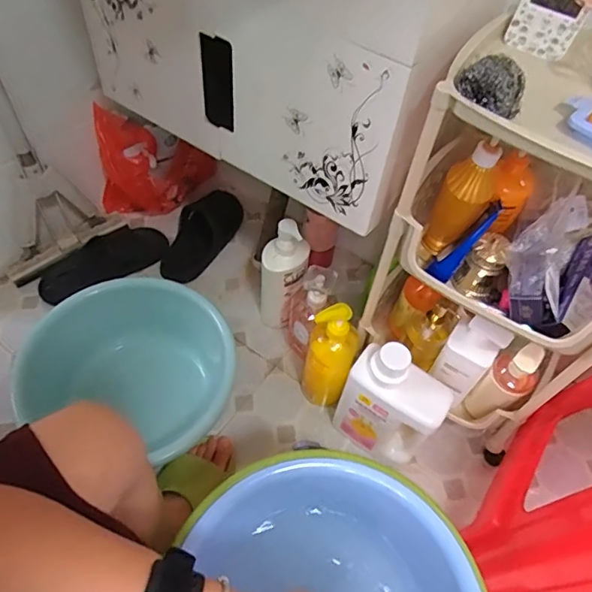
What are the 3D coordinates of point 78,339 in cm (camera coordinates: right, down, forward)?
(-39.1, 7.9, 89.3)

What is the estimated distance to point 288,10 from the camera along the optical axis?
1.742 feet

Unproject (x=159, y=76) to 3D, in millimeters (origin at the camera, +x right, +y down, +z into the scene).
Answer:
(-204, -328, 741)

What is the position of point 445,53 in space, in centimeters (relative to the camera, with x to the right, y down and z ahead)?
(16.9, -27.4, 56.2)

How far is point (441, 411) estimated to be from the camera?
2.383 ft

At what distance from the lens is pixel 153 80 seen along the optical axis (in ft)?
2.48

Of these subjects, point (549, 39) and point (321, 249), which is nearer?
point (549, 39)

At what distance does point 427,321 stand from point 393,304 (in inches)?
5.00

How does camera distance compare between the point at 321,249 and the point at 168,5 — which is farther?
the point at 321,249

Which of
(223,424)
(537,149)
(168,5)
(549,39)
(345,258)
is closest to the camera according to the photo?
(537,149)

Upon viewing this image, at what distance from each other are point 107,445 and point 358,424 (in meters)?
0.52

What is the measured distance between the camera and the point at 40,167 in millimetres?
908

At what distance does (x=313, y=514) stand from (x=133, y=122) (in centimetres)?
84.9

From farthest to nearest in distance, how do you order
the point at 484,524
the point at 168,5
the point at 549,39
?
the point at 484,524, the point at 168,5, the point at 549,39

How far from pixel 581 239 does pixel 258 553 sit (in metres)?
0.63

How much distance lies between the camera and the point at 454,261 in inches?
26.83

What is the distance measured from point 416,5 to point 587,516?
53.9 centimetres

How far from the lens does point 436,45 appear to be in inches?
20.78

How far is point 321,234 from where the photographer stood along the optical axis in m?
1.04

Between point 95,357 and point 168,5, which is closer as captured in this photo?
point 168,5

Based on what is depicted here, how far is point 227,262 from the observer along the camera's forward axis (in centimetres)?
111.3

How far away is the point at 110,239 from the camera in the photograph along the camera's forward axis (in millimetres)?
1104

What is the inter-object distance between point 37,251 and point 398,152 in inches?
30.86
